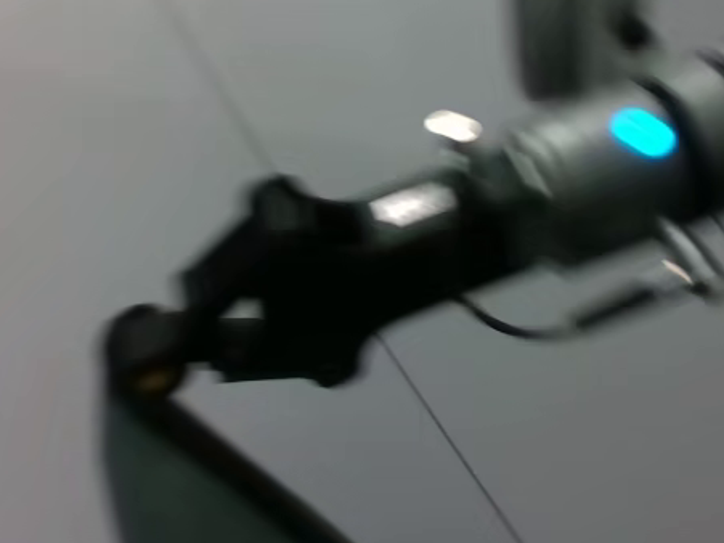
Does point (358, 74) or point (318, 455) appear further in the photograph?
point (358, 74)

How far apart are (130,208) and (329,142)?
0.507 feet

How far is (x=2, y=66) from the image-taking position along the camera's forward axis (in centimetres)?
56.5

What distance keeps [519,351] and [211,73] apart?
0.268 metres

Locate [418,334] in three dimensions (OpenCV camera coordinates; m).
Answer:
(0.034, 0.038, 0.594)

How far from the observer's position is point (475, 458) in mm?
565

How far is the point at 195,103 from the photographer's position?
617 mm

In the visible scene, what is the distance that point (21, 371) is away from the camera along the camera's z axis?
479 mm

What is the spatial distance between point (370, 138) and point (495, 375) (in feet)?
0.607

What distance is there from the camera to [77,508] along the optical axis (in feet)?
1.511

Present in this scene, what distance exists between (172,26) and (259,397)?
266 millimetres

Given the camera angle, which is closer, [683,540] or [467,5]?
[683,540]

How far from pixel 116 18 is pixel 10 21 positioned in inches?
2.65

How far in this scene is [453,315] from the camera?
61.2 centimetres

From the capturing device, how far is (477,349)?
0.607 meters

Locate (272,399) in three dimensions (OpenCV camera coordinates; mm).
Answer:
(-49, 69, 531)

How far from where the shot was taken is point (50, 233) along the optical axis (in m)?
0.523

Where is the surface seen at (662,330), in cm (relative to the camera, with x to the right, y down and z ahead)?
(20.8, 4.0, 68.2)

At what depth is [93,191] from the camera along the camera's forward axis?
1.800 ft

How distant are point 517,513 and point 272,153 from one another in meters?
0.265

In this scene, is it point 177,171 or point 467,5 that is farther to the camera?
point 467,5
